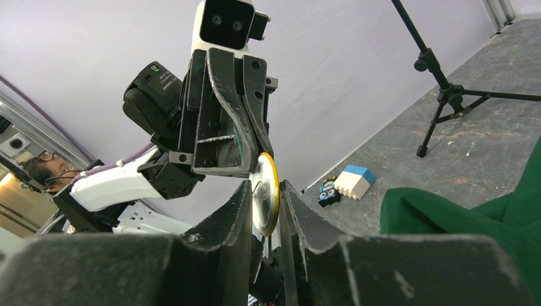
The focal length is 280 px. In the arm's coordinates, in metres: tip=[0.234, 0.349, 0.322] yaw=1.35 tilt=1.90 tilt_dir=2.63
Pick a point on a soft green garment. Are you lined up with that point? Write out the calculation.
Soft green garment: pixel (418, 213)
Spot straight below the gripper: below the picture
Offset right in the picture ≈ 0.054 m
Offset up in the picture ≈ 0.086 m
Picture right, in the arm's axes = (cos(yaw), sin(yaw)) = (cos(1.35), sin(1.35)) = (0.219, 0.976)
Picture up, in the arm's axes = (-sin(yaw), cos(yaw)) = (-0.976, 0.219)
Move = offset right × picture right + offset up × picture up = 0.054 × (0.219, 0.976) + 0.086 × (-0.976, 0.219) = (-0.072, 0.072) m
Goal = tip + move = (0.234, 0.349) + (-0.072, 0.072) = (0.162, 0.421) m
Distance to move = √((-0.072)² + 0.072²) = 0.102 m
Lined up (within 0.02 m)? 0.102 ≥ 0.02, so no
